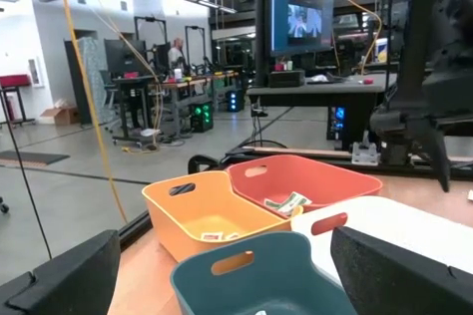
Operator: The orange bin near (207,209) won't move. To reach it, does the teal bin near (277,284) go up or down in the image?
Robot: Up
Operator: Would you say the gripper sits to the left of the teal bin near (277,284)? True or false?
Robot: True
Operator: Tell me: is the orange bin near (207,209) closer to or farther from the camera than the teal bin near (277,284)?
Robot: Farther
